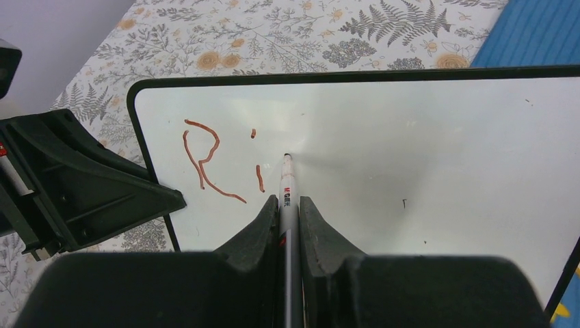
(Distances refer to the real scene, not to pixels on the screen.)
Q1. What's the distance between point (x=276, y=150) and point (x=275, y=123)?
A1. About 1.9 cm

Q2. What's the distance between point (x=80, y=162) and point (x=350, y=82)?
A2. About 19.5 cm

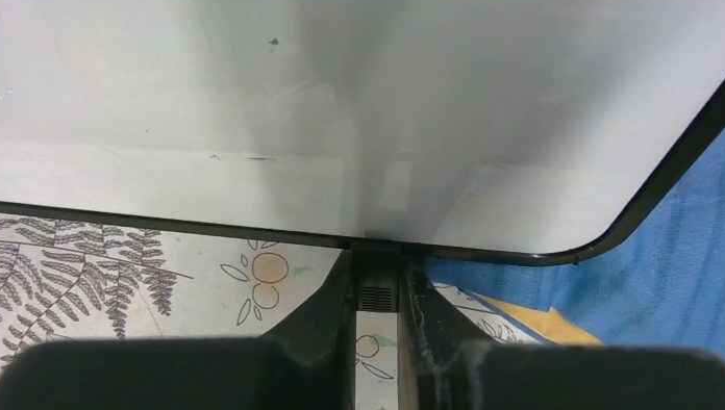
Q3. What's the distance between point (x=524, y=336) and point (x=521, y=138)?
A3. About 8.4 cm

Q4. What's the distance between point (x=577, y=13) and point (x=603, y=285)?
A4. About 8.7 cm

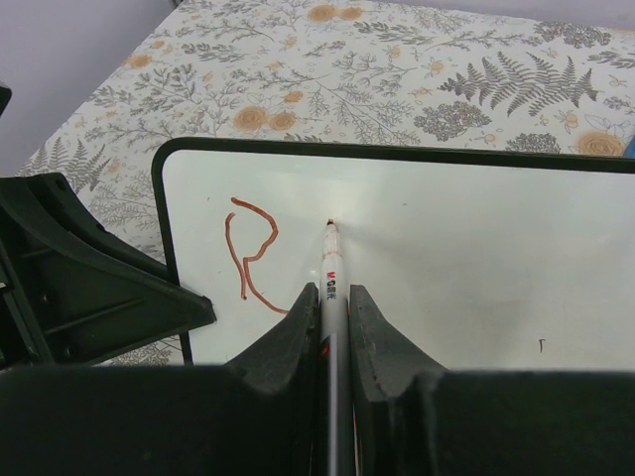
Q5. What's the distance between point (x=305, y=260) and point (x=116, y=175)?
A5. About 36.5 cm

Q6. What's the distance between point (x=454, y=51) and point (x=57, y=261)?
A6. About 45.4 cm

